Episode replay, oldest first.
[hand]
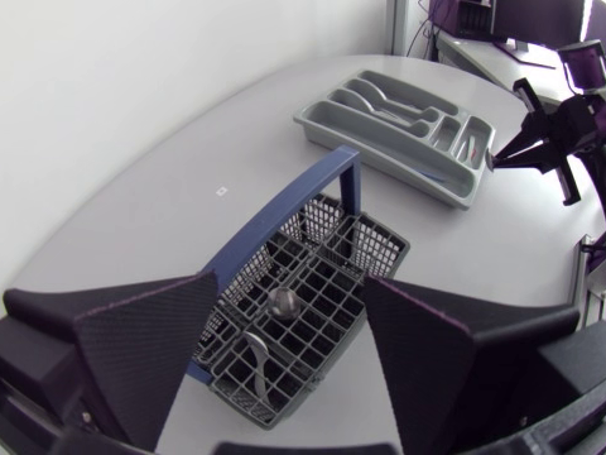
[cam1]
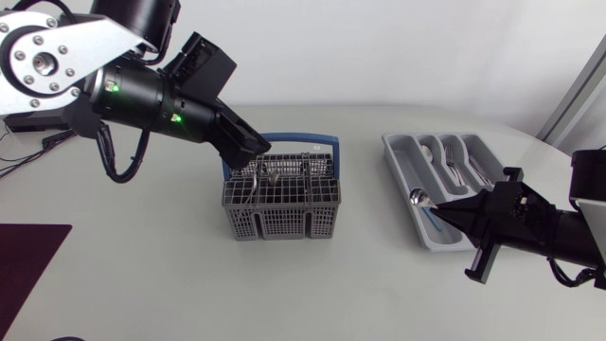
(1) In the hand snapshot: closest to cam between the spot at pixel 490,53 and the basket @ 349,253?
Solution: the basket @ 349,253
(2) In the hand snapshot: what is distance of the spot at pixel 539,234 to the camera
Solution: roughly 15.0 inches
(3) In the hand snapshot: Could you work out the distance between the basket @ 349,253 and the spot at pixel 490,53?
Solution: roughly 48.4 inches
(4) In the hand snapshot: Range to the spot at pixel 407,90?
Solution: roughly 23.3 inches
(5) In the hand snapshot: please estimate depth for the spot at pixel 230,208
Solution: roughly 18.7 inches
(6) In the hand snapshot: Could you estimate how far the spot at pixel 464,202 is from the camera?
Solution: roughly 15.6 inches
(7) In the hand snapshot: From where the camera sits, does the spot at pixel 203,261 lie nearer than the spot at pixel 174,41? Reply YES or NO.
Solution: YES
